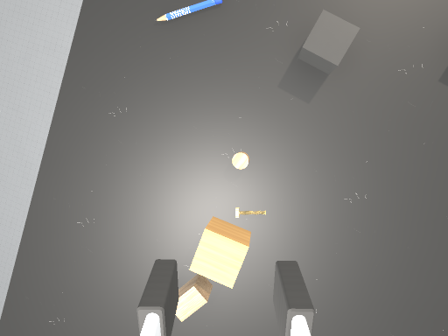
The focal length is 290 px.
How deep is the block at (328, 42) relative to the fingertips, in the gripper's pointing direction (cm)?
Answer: 28.3 centimetres
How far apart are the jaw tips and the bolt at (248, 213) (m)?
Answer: 0.309 metres
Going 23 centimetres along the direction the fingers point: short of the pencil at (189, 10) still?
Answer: Yes
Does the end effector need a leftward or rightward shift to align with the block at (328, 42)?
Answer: Right
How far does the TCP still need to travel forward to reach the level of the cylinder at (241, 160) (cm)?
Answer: 28.6 centimetres
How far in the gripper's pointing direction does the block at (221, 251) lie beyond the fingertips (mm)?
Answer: 230 millimetres
